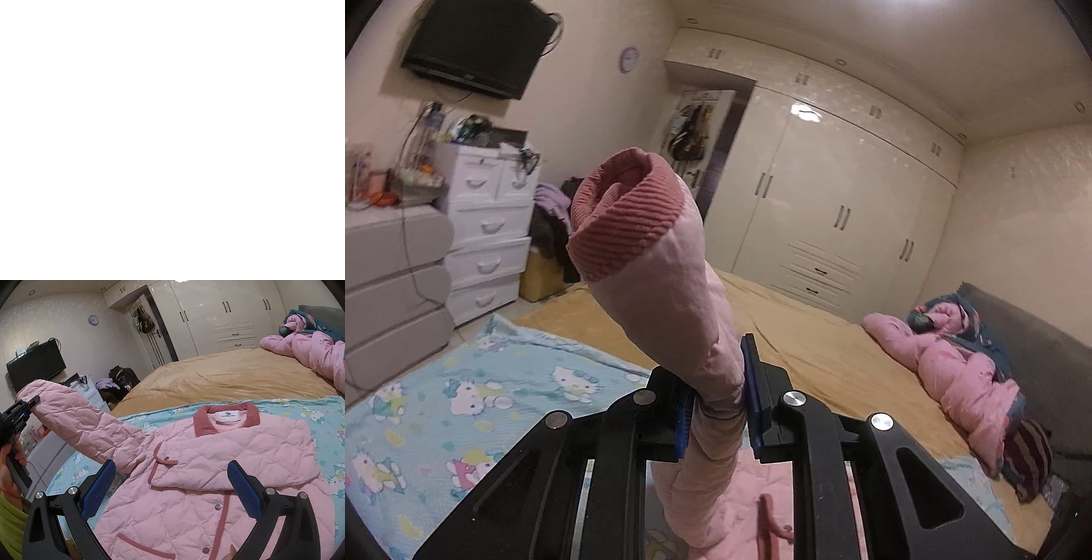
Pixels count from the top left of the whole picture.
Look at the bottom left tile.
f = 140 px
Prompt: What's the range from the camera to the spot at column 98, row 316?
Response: roughly 70.2 in

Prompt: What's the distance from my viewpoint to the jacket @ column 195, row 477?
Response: roughly 11.0 in

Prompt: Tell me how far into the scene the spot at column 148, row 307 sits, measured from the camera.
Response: roughly 81.7 in

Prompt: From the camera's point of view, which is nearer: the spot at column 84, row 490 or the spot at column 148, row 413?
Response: the spot at column 84, row 490

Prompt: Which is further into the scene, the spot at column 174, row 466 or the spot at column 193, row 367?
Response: the spot at column 193, row 367

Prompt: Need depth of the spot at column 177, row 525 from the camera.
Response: roughly 8.6 in

